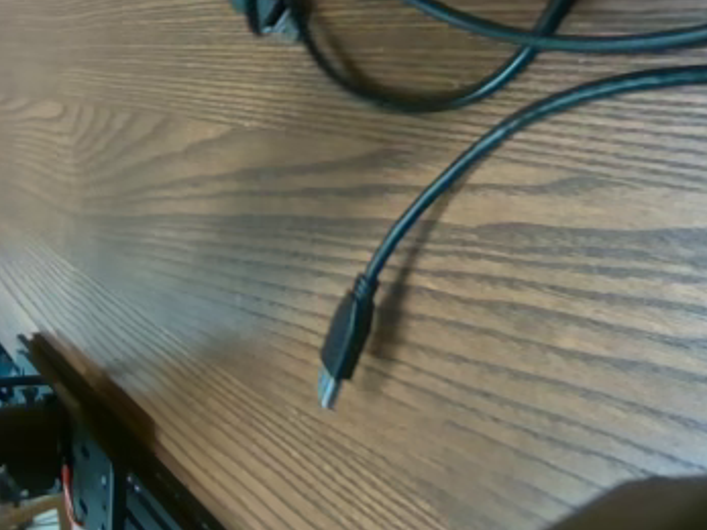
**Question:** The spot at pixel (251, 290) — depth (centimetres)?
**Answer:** Its depth is about 31.0 centimetres.

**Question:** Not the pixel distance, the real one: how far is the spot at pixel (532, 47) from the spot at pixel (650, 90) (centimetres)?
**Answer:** roughly 3.7 centimetres

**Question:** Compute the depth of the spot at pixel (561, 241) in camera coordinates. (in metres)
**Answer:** Approximately 0.188 metres.

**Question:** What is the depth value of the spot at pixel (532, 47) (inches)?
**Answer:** It's 7.5 inches away.

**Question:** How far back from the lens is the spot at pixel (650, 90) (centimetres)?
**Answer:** That's 16.7 centimetres.

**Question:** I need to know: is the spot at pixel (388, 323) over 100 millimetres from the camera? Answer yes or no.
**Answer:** Yes.

